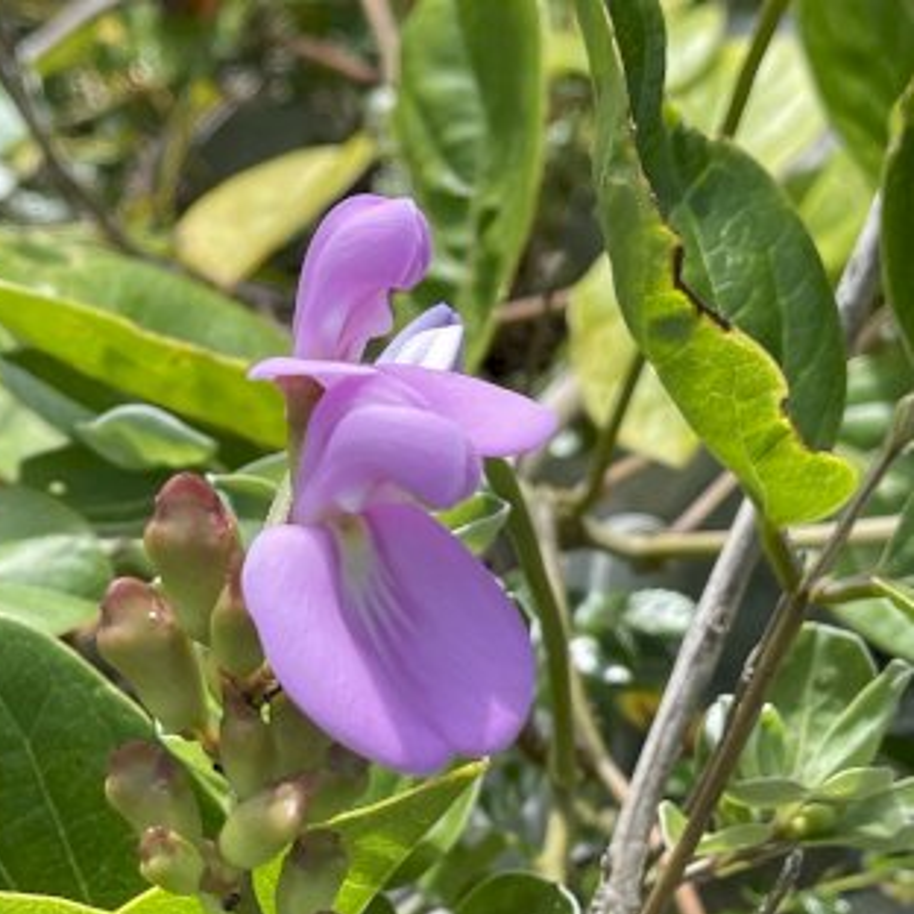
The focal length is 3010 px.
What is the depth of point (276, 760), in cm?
23.4
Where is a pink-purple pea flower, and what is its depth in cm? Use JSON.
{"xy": [373, 519], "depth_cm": 22.9}
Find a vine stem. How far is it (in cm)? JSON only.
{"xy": [555, 654], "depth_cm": 30.5}
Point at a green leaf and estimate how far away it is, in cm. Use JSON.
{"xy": [103, 317], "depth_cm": 33.1}
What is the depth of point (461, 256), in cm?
34.8
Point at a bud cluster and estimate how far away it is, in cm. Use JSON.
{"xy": [256, 763], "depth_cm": 23.3}
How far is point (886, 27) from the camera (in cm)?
33.1
